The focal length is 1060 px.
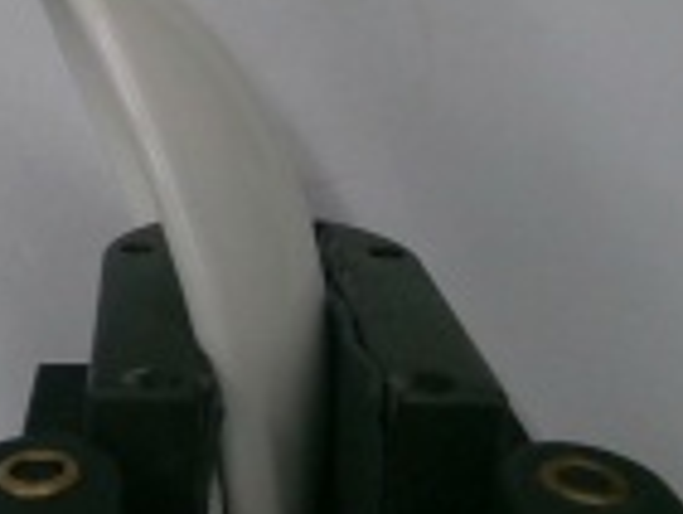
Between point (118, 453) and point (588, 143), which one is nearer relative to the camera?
point (118, 453)

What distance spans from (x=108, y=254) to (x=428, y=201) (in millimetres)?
46

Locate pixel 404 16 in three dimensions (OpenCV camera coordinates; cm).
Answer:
(0.7, -3.0, 13.7)

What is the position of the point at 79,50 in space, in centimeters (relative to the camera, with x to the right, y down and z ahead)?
(-2.9, -2.3, 11.3)

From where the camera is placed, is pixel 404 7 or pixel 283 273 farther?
pixel 404 7

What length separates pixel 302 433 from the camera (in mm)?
87

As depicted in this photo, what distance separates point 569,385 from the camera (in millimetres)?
124

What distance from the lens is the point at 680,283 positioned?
130 mm

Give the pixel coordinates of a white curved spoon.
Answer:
(186, 104)

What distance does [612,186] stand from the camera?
13.3 centimetres

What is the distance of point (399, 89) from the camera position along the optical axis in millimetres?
133

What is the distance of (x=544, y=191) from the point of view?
13.1cm

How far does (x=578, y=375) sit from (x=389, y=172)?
0.031m

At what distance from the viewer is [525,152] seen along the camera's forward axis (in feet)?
0.435

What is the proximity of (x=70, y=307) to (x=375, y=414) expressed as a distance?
52 mm

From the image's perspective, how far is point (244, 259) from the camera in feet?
0.289

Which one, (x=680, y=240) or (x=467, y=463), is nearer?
(x=467, y=463)

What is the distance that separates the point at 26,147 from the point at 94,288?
20 mm
